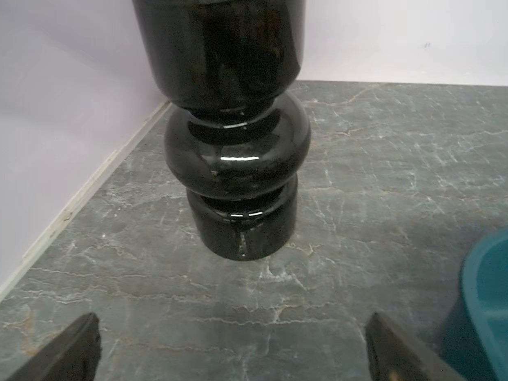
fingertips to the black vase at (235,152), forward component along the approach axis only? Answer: 9.5 centimeters from the fingertips.
